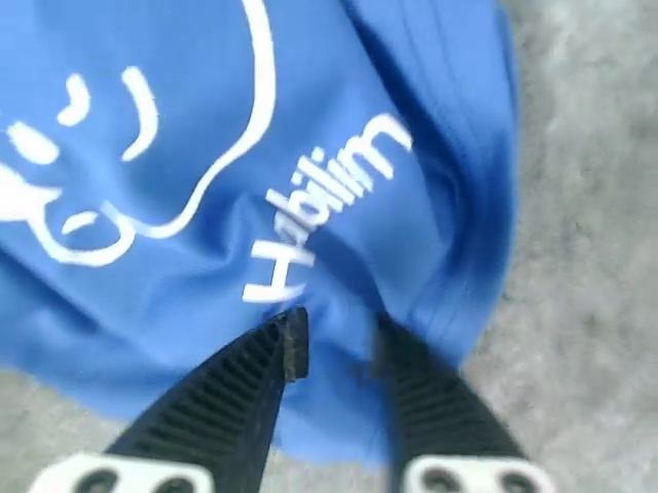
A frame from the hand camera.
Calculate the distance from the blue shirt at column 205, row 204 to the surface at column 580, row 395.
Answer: 16.2 cm
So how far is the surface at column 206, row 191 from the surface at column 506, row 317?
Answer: 11.4 cm
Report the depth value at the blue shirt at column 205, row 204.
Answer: 13.5 cm
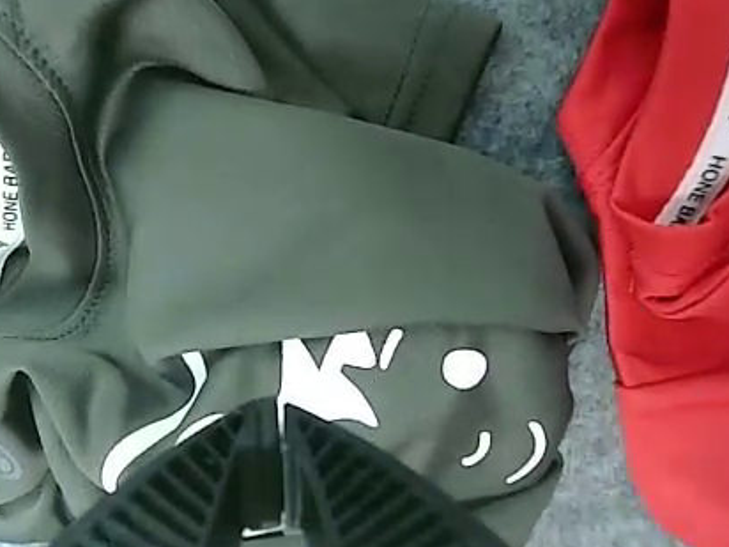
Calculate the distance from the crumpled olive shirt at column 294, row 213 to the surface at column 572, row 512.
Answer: 12.5 cm
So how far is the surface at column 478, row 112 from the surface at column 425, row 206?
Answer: 4.4 cm
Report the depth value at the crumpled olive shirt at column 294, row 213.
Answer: 18.1 cm
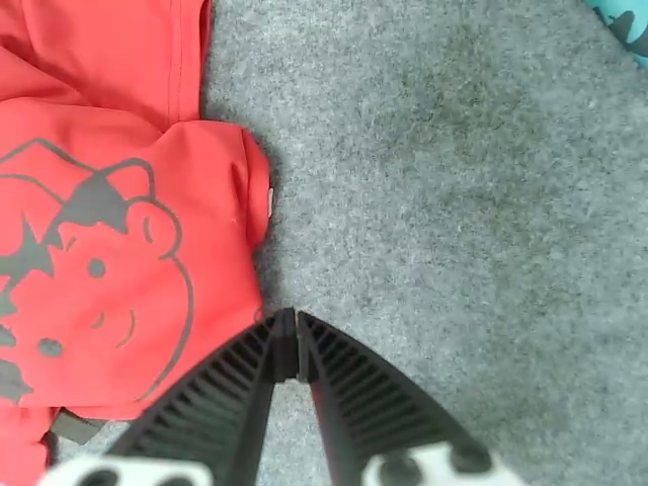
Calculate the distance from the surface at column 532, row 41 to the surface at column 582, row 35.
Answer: 2.5 cm
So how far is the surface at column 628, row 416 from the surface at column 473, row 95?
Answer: 19.4 cm
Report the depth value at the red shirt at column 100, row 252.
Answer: 19.8 cm
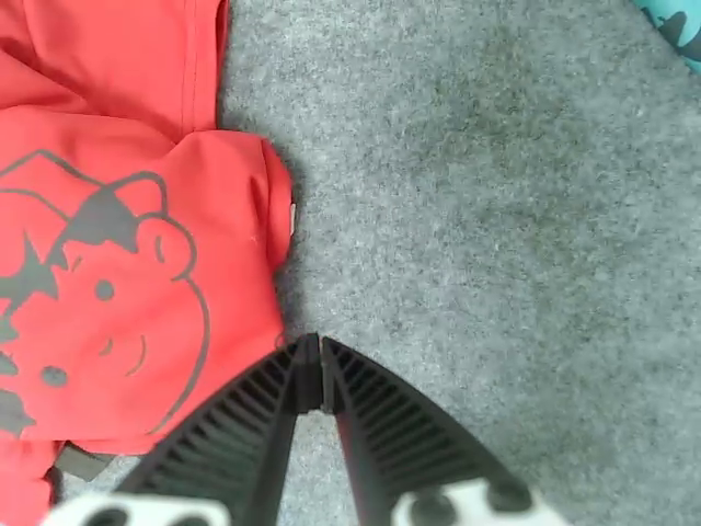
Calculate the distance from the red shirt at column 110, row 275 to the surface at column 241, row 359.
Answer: 6.3 cm
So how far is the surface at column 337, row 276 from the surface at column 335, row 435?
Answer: 8.3 cm
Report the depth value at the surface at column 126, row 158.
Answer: 20.1 cm
